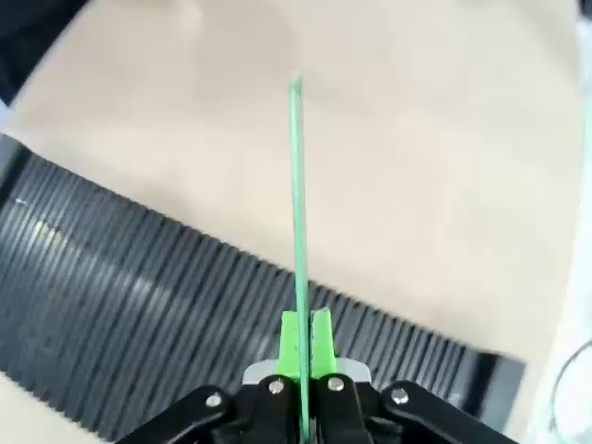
- What's the as-the-crow-flies distance from pixel [408, 220] to pixel [510, 99]?
a) 20 centimetres
b) 12 centimetres
- a
- Could you check which is nearer to the camera, pixel [440, 415] or pixel [237, 289]?
a) pixel [440, 415]
b) pixel [237, 289]
- a
- Check which of pixel [388, 318] and pixel [510, 99] is farther from the camera.
a) pixel [510, 99]
b) pixel [388, 318]
- a
- how far away is pixel [585, 321] from the camera in this shot
a) 48 centimetres
b) 81 centimetres
- a
